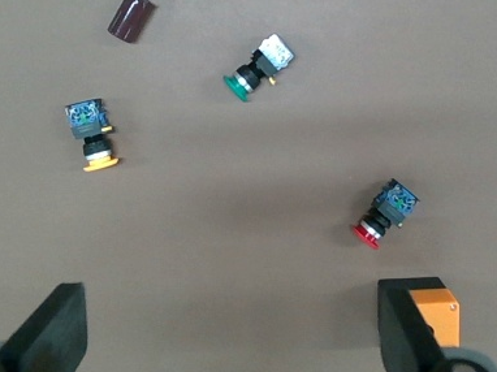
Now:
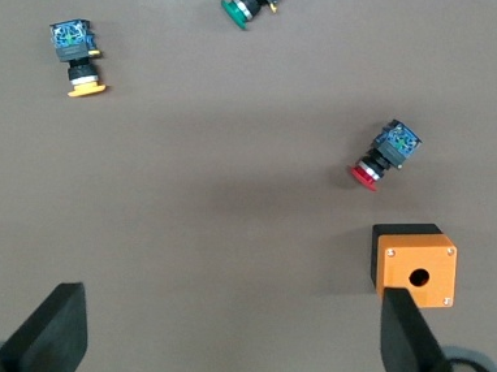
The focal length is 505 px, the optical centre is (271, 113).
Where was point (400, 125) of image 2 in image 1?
[398, 185]
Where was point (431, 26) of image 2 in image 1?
[423, 90]
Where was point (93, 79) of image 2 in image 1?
[106, 154]
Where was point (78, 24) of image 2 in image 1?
[91, 103]
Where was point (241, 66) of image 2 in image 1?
[244, 135]
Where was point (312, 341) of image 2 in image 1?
out of view
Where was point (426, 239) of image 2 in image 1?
[428, 294]
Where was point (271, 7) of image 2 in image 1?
[270, 80]
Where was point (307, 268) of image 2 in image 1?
[316, 324]
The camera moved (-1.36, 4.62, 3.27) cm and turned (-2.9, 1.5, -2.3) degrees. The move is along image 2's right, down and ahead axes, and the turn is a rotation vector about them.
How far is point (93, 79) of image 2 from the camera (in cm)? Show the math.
Same point in image 1: (106, 154)
Lens distortion: small
With the camera's turn undone = (106, 154) rotated by (2.9, -1.5, 2.3) degrees = (91, 122)
Disparity in y = 122 − 79 = 43 px
Pixels from centre = 122 − 113 = 9 px
Depth = (focal length × move down − pixels from centre × move ahead) / disparity = (505 × 4.62 − 9 × 3.27) / 43 = (2333.1 − 29.43) / 43 = 2303.67 / 43 = 53.6 cm
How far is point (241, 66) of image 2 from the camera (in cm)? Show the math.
Same point in image 1: (244, 135)
Lens distortion: small
With the camera's turn undone = (244, 135) rotated by (2.9, -1.5, 2.3) degrees = (230, 108)
Disparity in y = 108 − 66 = 42 px
Pixels from centre = 108 − 113 = -5 px
Depth = (focal length × move down − pixels from centre × move ahead) / disparity = (505 × 4.62 − (-5) × 3.27) / 42 = (2333.1 − (-16.35)) / 42 = 2349.45 / 42 = 55.9 cm
